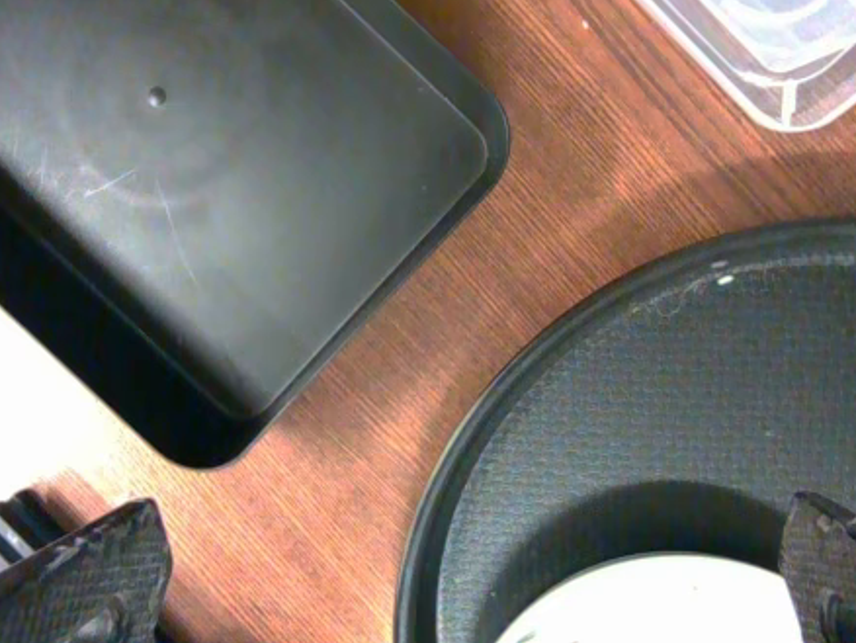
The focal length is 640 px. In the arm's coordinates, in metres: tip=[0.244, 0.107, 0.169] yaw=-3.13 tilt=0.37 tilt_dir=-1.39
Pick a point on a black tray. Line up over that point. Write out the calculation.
Black tray: at (208, 116)
Going straight down, the gripper lands at: (506, 349)
Offset right in the image ≈ -0.129 m
Offset up in the image ≈ 0.098 m
Image right, in the arm's axes = (cos(yaw), sin(yaw)) = (cos(-3.13), sin(-3.13)) = (-1.000, -0.012)
Image up, in the arm's axes = (-sin(yaw), cos(yaw)) = (0.012, -1.000)
Move = offset right * image right + offset up * image up = -0.129 * (-1.000, -0.012) + 0.098 * (0.012, -1.000) = (0.130, -0.096) m
Goal = tip + move = (0.244, 0.107) + (0.130, -0.096) = (0.374, 0.011) m
Distance to move = sqrt(0.130^2 + (-0.096)^2) = 0.162 m
Lined up before moving (within 0.02 m)? 0.162 >= 0.02, so no
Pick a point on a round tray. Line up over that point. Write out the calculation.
Round tray: at (845, 360)
Going straight down, the gripper lands at: (506, 349)
Offset right in the image ≈ 0.142 m
Offset up in the image ≈ -0.001 m
Image right, in the arm's axes = (cos(yaw), sin(yaw)) = (cos(-3.13), sin(-3.13)) = (-1.000, -0.012)
Image up, in the arm's axes = (-sin(yaw), cos(yaw)) = (0.012, -1.000)
Move = offset right * image right + offset up * image up = 0.142 * (-1.000, -0.012) + (-0.001) * (0.012, -1.000) = (-0.142, -0.001) m
Goal = tip + move = (0.244, 0.107) + (-0.142, -0.001) = (0.102, 0.106) m
Distance to move = sqrt((-0.142)^2 + (-0.001)^2) = 0.142 m
Lined up before moving (within 0.02 m)? 0.142 >= 0.02, so no
